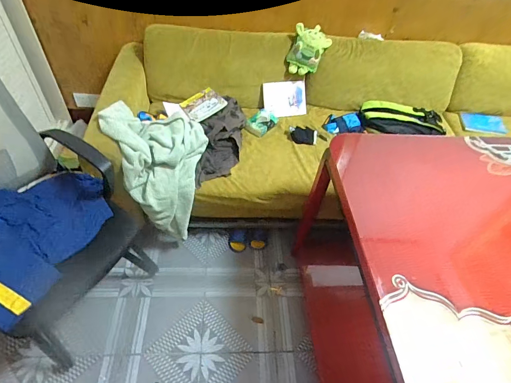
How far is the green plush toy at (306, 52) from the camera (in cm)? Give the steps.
Opposite edges: (317, 24), (301, 75)
Actual span ≈ 27.2 cm
Span in pixels = √((317 − 301)² + (75 − 24)²) = 53 px
Focal length ≈ 320 px
Depth = focal length × actual span / span in pixels = 320 × 27.2 / 53 = 164.2 cm
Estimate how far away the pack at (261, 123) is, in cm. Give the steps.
Opposite edges: (249, 132), (272, 113)
Actual span ≈ 14.7 cm
Span in pixels = √((272 − 249)² + (132 − 113)²) = 30 px
Depth = focal length × actual span / span in pixels = 320 × 14.7 / 30 = 156.8 cm
